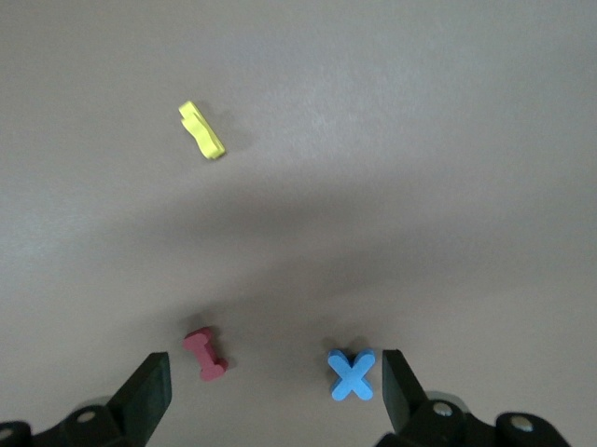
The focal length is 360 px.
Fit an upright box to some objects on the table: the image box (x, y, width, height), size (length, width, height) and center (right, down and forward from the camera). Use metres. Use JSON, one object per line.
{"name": "yellow plastic piece", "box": [179, 102, 47, 57], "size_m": [0.035, 0.011, 0.015], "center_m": [-0.053, -0.051, 0.197]}

